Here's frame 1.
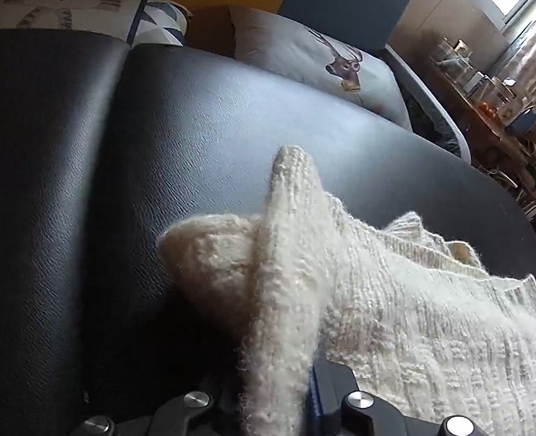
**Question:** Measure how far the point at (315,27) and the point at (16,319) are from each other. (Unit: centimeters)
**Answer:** I'd say 93 cm.

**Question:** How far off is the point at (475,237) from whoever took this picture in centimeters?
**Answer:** That's 38 cm.

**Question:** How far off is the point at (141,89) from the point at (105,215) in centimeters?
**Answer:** Just about 13 cm.

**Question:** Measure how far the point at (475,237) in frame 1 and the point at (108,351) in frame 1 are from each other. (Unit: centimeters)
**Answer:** The distance is about 44 cm.

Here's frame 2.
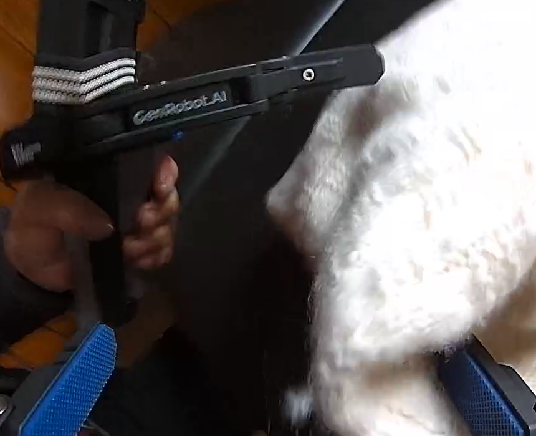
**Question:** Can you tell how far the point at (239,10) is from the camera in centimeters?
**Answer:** Its depth is about 74 cm.

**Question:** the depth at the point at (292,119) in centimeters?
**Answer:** Roughly 38 cm from the viewpoint.

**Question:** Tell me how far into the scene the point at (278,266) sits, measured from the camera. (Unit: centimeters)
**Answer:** Maybe 29 cm.

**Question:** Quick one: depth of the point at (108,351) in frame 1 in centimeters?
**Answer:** Somewhere near 13 cm.

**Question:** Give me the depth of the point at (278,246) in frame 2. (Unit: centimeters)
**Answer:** About 30 cm.

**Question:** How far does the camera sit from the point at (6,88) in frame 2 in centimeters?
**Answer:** It's 99 cm away.

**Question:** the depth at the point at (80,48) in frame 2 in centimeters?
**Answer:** Roughly 14 cm from the viewpoint.

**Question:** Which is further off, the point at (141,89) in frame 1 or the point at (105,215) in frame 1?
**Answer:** Looks like the point at (141,89) in frame 1.

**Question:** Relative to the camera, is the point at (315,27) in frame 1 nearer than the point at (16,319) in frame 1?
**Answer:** no

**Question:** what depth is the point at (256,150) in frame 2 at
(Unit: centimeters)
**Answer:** 40 cm from the camera.

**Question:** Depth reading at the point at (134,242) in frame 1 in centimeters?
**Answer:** That's 17 cm.

